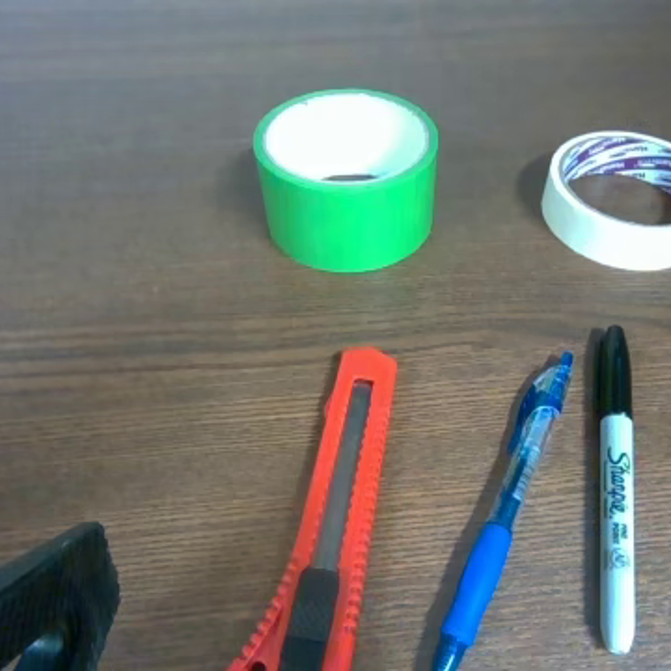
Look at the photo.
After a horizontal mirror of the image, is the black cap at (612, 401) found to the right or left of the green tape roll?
Left.

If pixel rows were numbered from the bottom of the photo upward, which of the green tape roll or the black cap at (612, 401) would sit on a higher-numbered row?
The green tape roll.

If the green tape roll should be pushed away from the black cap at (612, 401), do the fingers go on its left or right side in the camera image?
Right.

